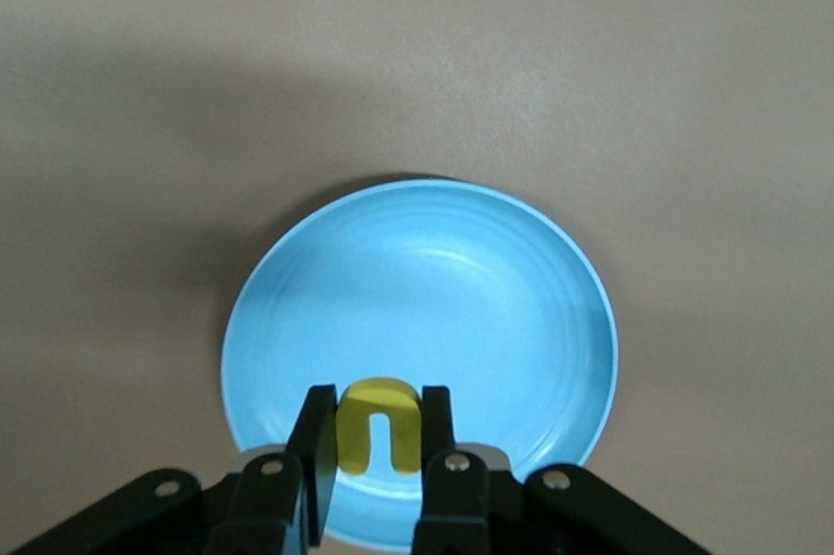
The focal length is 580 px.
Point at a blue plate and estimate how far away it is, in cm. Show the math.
Location: (425, 282)
Edge pixels: (237, 303), (616, 344)
Size in the image = sqrt((616 - 237)**2 + (344 - 303)**2) = 381 px
Real size ~ 18.7 cm
Depth = focal length * real size / size in the image = 580 * 18.7 / 381 = 28.5 cm
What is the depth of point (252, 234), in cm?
29.3
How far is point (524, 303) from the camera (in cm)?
30.5
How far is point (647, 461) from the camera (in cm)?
33.4
